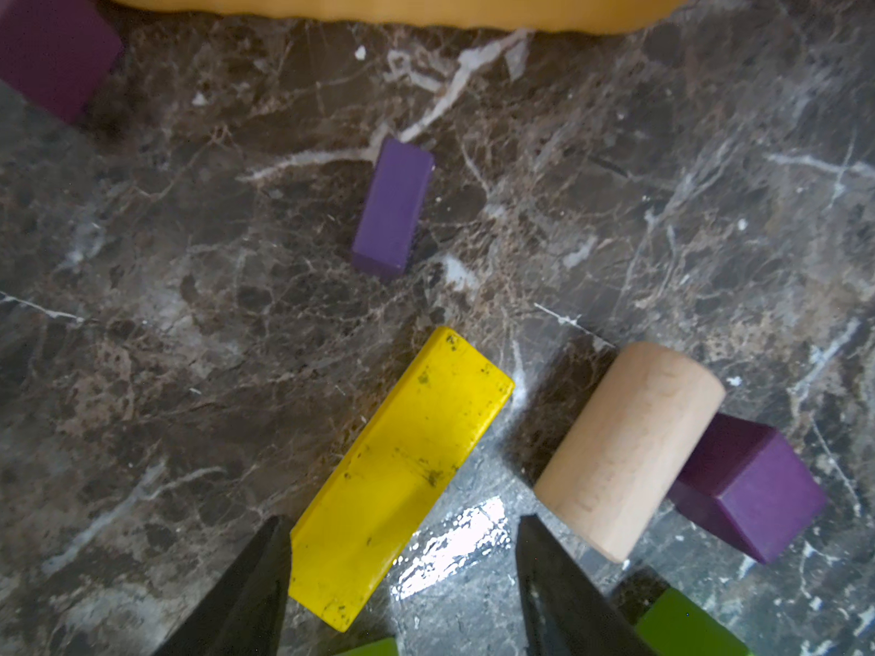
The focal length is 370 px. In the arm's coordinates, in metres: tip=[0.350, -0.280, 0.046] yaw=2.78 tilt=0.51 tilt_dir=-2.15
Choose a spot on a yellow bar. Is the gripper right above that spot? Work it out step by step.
Yellow bar: pixel (401, 476)
Where the gripper would land: (396, 502)
Error right in the image ≈ 0.002 m
Error up in the image ≈ 0.007 m
Image right, in the arm's axes = (cos(yaw), sin(yaw)) = (cos(2.78), sin(2.78)) = (-0.935, 0.354)
Image up, in the arm's axes = (-sin(yaw), cos(yaw)) = (-0.354, -0.935)
Move = error right × image right + error up × image up = 0.002 × (-0.935, 0.354) + 0.007 × (-0.354, -0.935) = (-0.004, -0.006) m
Goal = tip + move = (0.350, -0.280) + (-0.004, -0.006) = (0.346, -0.286) m
Length of the move = √((-0.004)² + (-0.006)²) = 0.007 m
Lined up (within 0.02 m)? 0.007 < 0.02, so yes
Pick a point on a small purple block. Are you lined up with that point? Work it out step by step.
Small purple block: pixel (390, 208)
Where the gripper would land: (396, 502)
Error right in the image ≈ -0.003 m
Error up in the image ≈ 0.079 m
Image right, in the arm's axes = (cos(yaw), sin(yaw)) = (cos(2.78), sin(2.78)) = (-0.935, 0.354)
Image up, in the arm's axes = (-sin(yaw), cos(yaw)) = (-0.354, -0.935)
Move = error right × image right + error up × image up = -0.003 × (-0.935, 0.354) + 0.079 × (-0.354, -0.935) = (-0.025, -0.075) m
Goal = tip + move = (0.350, -0.280) + (-0.025, -0.075) = (0.325, -0.355) m
Length of the move = √((-0.025)² + (-0.075)²) = 0.079 m
Lined up (within 0.02 m)? 0.079 ≥ 0.02, so no
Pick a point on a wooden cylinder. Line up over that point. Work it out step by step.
Wooden cylinder: pixel (626, 450)
Where the gripper would land: (396, 502)
Error right in the image ≈ 0.067 m
Error up in the image ≈ 0.016 m
Image right, in the arm's axes = (cos(yaw), sin(yaw)) = (cos(2.78), sin(2.78)) = (-0.935, 0.354)
Image up, in the arm's axes = (-sin(yaw), cos(yaw)) = (-0.354, -0.935)
Move = error right × image right + error up × image up = 0.067 × (-0.935, 0.354) + 0.016 × (-0.354, -0.935) = (-0.068, 0.009) m
Goal = tip + move = (0.350, -0.280) + (-0.068, 0.009) = (0.282, -0.271) m
Length of the move = √((-0.068)² + 0.009²) = 0.069 m
Lined up before moving (within 0.02 m)? 0.069 ≥ 0.02, so no
